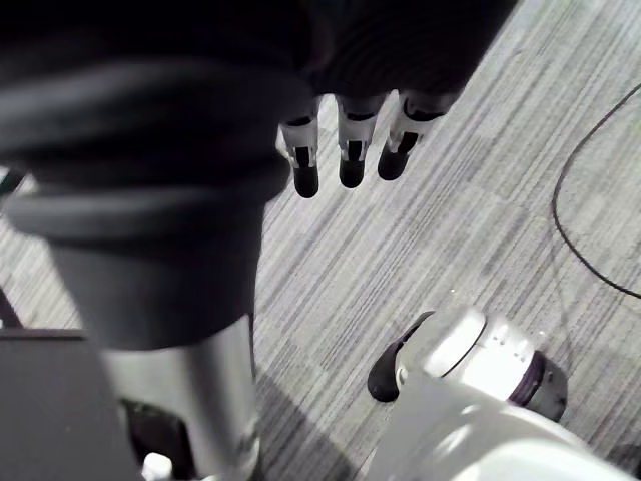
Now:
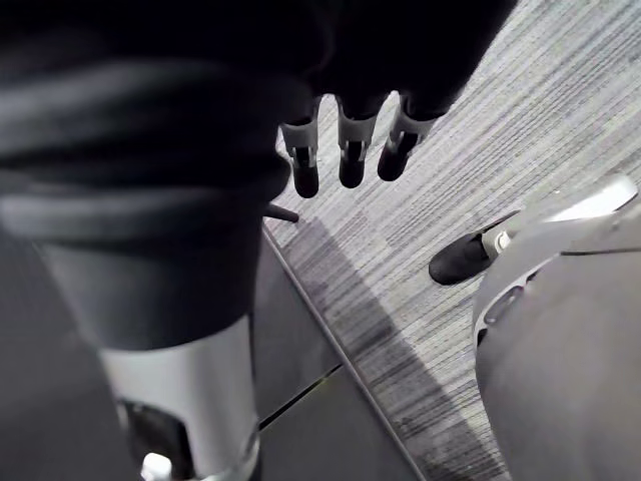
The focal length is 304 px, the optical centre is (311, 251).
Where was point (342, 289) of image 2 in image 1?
[286, 432]
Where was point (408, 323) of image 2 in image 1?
[364, 457]
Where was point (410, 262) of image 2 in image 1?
[349, 383]
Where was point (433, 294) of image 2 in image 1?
[380, 415]
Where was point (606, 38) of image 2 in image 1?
[445, 166]
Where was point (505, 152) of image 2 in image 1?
[400, 264]
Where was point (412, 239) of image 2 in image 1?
[345, 359]
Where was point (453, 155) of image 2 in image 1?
[359, 273]
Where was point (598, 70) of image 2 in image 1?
[447, 190]
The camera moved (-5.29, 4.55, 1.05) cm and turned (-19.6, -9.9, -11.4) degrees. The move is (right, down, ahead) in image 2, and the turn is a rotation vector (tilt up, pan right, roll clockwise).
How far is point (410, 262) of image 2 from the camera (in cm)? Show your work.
In image 1: (349, 383)
Lens distortion: small
With the camera's turn undone = (349, 383) rotated by (19.6, 9.9, 11.4) degrees = (383, 284)
Parallax in x = 383 - 410 = -27 px
Pixels from centre = 383 - 311 = 72 px
Depth = (focal length × move right - pixels from centre × move ahead) / parallax = (304 × (-5.29) - 72 × 1.05) / (-27) = (-1608.16 - 75.6) / (-27) = -1683.76 / (-27) = 62.4 cm
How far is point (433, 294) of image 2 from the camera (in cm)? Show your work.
In image 1: (380, 415)
Lens distortion: small
With the camera's turn undone = (380, 415) rotated by (19.6, 9.9, 11.4) degrees = (404, 316)
Parallax in x = 404 - 433 = -29 px
Pixels from centre = 404 - 311 = 93 px
Depth = (focal length × move right - pixels from centre × move ahead) / parallax = (304 × (-5.29) - 93 × 1.05) / (-29) = (-1608.16 - 97.65) / (-29) = -1705.81 / (-29) = 58.8 cm
